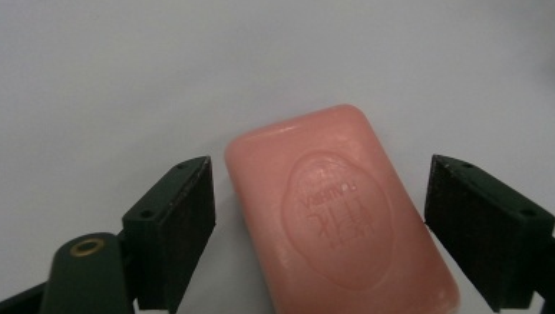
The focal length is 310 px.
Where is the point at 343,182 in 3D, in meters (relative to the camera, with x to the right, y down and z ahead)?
(0.021, 0.008, 0.099)

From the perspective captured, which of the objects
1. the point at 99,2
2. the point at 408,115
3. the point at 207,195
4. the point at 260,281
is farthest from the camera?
the point at 99,2

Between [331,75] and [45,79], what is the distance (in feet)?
0.433

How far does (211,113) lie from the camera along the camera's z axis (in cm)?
13.9

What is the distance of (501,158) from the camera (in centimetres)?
13.4

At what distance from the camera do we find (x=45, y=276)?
0.112 metres

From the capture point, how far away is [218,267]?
0.376ft

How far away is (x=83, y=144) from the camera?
0.435 ft

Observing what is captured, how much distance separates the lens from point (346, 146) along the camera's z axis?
104mm

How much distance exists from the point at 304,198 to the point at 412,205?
3.5 centimetres

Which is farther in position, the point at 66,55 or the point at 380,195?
the point at 66,55

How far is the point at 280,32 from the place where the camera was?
158 millimetres

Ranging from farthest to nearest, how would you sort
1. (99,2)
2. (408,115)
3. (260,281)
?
(99,2), (408,115), (260,281)

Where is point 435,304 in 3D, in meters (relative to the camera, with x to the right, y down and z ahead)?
(0.045, 0.042, 0.087)

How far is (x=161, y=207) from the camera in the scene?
0.068 meters

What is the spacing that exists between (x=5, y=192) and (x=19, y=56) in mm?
68

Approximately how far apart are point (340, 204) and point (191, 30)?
0.386ft

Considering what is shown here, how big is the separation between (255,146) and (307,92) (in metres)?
0.053

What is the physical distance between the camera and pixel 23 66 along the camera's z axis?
0.147 m

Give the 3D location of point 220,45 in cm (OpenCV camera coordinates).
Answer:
(-2.8, -5.5, 15.4)

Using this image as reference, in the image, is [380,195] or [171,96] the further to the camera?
[171,96]

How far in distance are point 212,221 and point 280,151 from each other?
31mm

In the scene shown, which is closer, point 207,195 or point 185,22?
point 207,195
